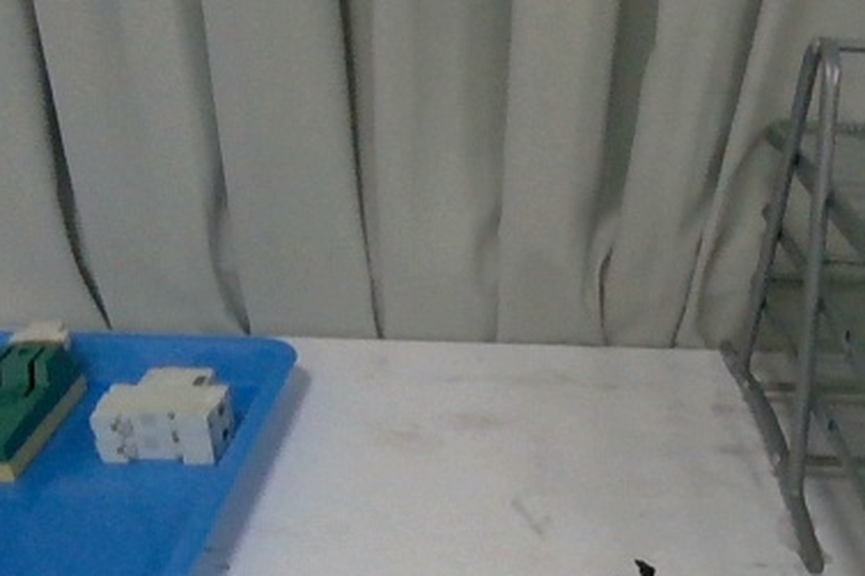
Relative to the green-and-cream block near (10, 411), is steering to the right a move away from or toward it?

away from

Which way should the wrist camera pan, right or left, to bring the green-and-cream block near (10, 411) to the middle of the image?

left

